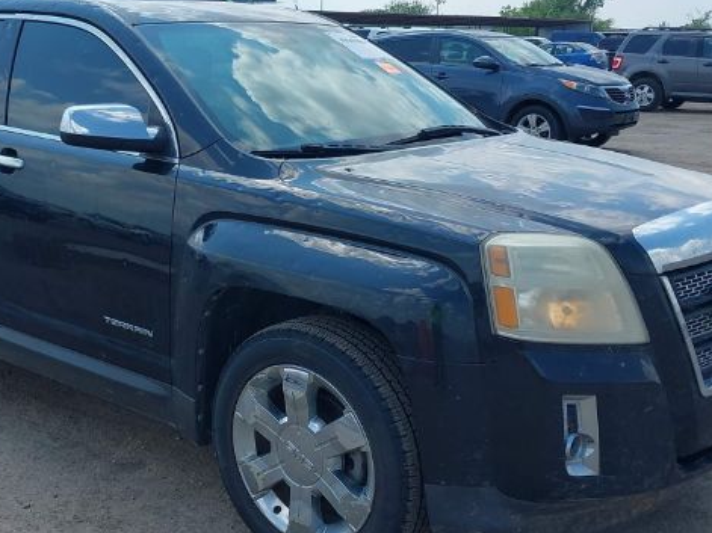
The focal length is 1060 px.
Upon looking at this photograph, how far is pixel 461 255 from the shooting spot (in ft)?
10.3

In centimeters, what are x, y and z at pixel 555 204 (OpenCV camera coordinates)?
(63, -20, 347)

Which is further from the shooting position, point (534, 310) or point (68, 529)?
point (68, 529)

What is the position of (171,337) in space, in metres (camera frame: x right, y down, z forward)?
(-0.67, 0.26, 3.83)

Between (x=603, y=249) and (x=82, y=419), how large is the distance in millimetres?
2689

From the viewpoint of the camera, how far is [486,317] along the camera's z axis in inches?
122

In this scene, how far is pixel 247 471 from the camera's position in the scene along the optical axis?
367 cm

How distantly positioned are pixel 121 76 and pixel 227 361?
4.03ft

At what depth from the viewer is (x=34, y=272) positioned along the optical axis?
427 cm

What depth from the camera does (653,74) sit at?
24.1m

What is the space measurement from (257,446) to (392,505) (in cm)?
61

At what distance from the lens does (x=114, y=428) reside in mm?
4761

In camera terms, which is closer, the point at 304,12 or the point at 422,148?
the point at 422,148

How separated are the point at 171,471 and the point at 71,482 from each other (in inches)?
16.0

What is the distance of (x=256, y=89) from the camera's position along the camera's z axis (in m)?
4.15

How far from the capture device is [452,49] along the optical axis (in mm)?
15625

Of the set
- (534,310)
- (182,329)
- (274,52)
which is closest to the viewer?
(534,310)

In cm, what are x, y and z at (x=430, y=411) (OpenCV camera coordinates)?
(22, 43, 318)

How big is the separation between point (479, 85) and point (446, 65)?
1.97 ft

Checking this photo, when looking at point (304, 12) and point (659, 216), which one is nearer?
point (659, 216)

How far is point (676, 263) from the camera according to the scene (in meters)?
3.32

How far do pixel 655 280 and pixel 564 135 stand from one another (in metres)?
11.8

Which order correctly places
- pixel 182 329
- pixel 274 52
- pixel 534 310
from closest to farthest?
pixel 534 310 < pixel 182 329 < pixel 274 52
